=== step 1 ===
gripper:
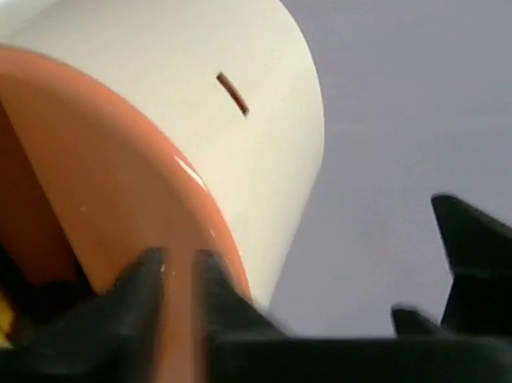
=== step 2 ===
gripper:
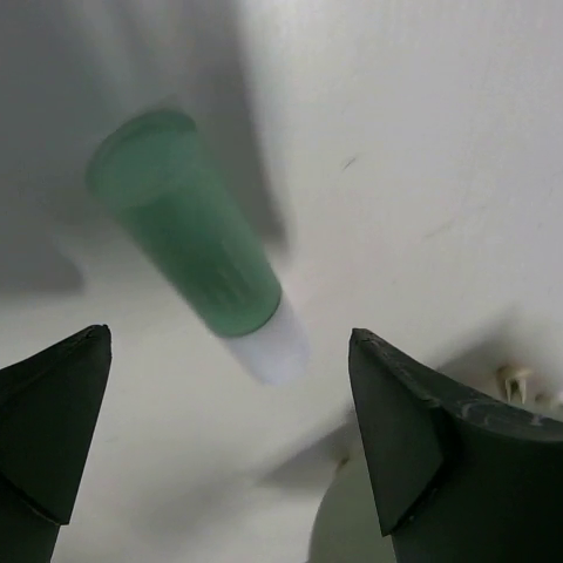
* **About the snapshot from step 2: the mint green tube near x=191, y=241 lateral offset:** Left by 1 cm
